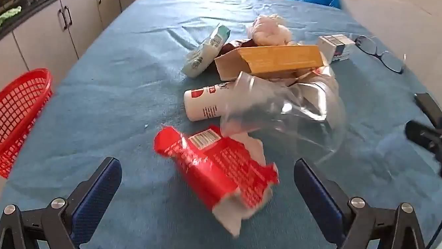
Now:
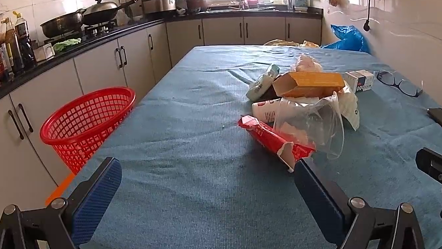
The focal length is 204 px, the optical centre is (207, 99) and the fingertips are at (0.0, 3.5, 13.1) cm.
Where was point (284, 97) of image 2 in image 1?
[230, 83]
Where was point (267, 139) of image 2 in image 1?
[195, 181]
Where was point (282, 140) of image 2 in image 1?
[219, 187]
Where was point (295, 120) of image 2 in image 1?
[249, 117]
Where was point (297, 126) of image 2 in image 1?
[251, 133]
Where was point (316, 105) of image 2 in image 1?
[281, 94]
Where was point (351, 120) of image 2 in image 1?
[329, 117]
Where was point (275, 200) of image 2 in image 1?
out of view
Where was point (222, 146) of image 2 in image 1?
[141, 163]
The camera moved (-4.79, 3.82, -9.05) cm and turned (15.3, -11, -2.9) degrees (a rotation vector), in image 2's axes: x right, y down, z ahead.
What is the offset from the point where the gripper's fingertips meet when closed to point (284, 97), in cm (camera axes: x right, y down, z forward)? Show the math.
Same point in image 1: (230, 83)
Lens distortion: small
With the camera's turn undone = (230, 83) rotated by (-15.3, 11, 2.9) degrees = (271, 141)
Shift in y = 141 − 97 = 44 px
Pixels from centre = 141 − 99 = 42 px
Depth = (focal length × move down − pixels from centre × move ahead) ÷ shift = (204 × 3.82 − 42 × (-9.05)) ÷ 44 = (779.28 − (-380.1)) ÷ 44 = 1159.38 ÷ 44 = 26.3 cm
Right of the camera ≈ 10.4 cm
Down from the camera ≈ -0.2 cm
Offset = (right, down, depth) − fingertips = (10.4, -0.2, 26.3) − (0.0, 3.5, 13.1) = (10.4, -3.7, 13.2) cm
If I closed now, would that point be between the fingertips? no
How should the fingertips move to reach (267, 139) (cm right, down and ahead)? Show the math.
Same point in image 1: (195, 181)
Lens distortion: small
With the camera's turn undone = (195, 181) rotated by (-15.3, 11, 2.9) degrees = (229, 255)
Shift in y = 255 − 139 = 116 px
Pixels from centre = 255 − 99 = 156 px
Depth = (focal length × move down − pixels from centre × move ahead) ÷ shift = (204 × 3.82 − 156 × (-9.05)) ÷ 116 = (779.28 − (-1411.8)) ÷ 116 = 2191.08 ÷ 116 = 18.9 cm
Right of the camera ≈ 5.7 cm
Down from the camera ≈ 3.9 cm
Offset = (right, down, depth) − fingertips = (5.7, 3.9, 18.9) − (0.0, 3.5, 13.1) = (5.7, 0.4, 5.8) cm
If I closed now, would that point be between the fingertips? no
